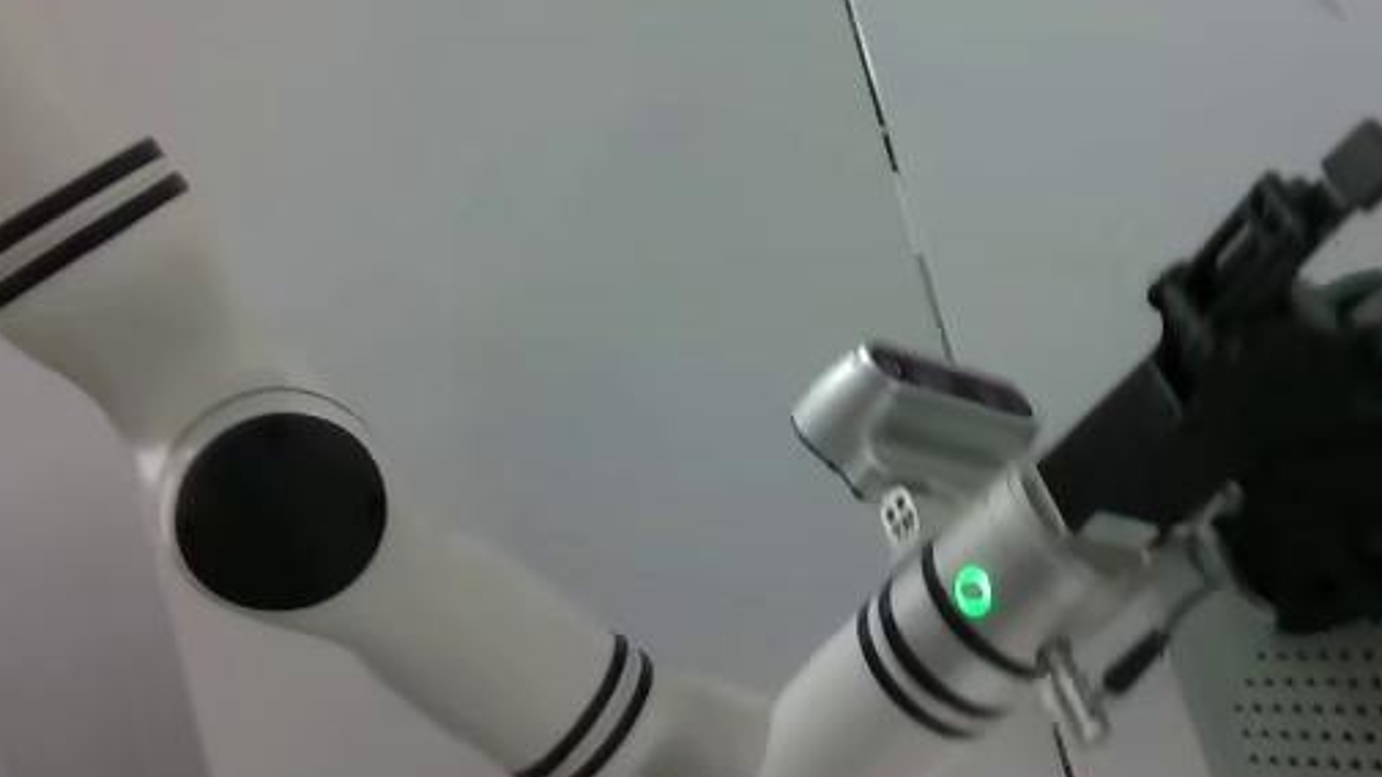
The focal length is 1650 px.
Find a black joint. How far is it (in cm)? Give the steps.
Location: (283, 493)
Opposite edges: (280, 414), (280, 608)
Span in pixels = 608 - 414 = 194 px
True span ~ 5.6 cm
Depth = focal length * true span / span in pixels = 1650 * 5.6 / 194 = 47.6 cm
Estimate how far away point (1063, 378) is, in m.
0.833
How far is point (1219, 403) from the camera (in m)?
0.499
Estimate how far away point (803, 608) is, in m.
0.813
